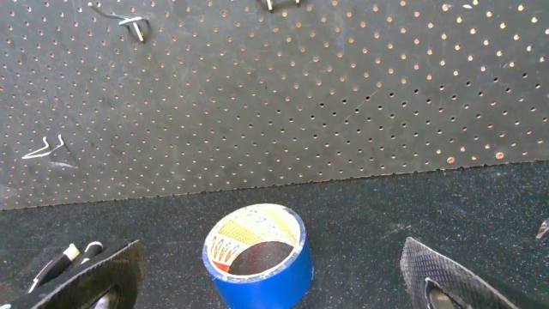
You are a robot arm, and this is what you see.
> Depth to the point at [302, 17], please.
11.3 in.
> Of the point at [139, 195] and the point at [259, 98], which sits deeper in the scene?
The point at [139, 195].
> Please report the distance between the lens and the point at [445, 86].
11.7 in.
